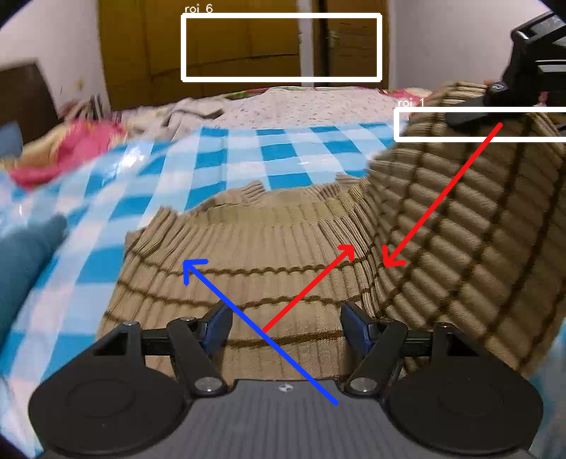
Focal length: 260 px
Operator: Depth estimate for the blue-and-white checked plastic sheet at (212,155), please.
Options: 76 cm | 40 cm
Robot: 40 cm
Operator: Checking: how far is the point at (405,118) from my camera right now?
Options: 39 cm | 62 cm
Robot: 62 cm
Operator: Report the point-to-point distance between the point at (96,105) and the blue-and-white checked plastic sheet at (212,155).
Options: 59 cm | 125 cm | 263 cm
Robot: 125 cm
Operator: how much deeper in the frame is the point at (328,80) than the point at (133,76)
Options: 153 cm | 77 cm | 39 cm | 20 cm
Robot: 77 cm
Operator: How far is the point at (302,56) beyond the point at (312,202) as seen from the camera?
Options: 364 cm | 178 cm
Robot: 178 cm
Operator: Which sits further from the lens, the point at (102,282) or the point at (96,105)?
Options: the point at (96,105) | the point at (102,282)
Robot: the point at (96,105)
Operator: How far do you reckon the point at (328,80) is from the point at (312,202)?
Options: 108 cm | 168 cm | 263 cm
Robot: 263 cm
